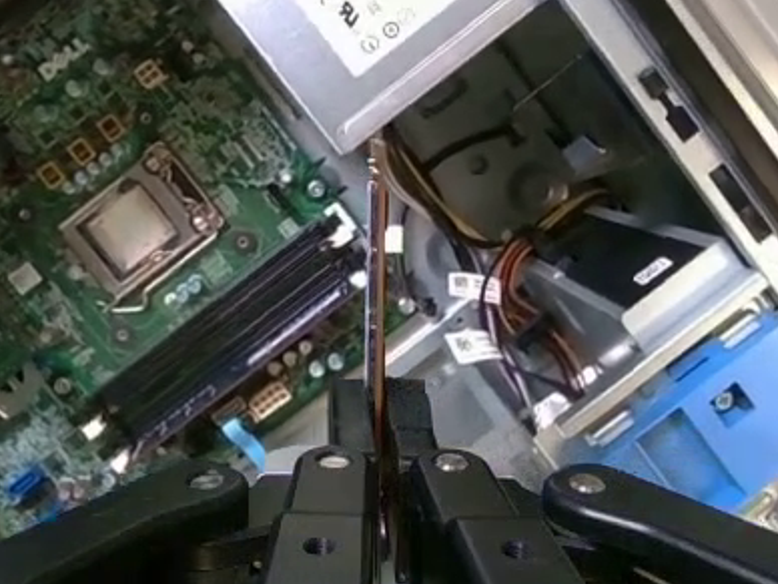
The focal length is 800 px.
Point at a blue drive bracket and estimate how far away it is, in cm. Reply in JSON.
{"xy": [734, 414], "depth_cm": 24.2}
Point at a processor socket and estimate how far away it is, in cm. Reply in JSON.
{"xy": [155, 215], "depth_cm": 38.0}
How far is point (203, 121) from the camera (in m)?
0.382
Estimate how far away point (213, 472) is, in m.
0.114
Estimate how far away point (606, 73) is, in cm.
23.9
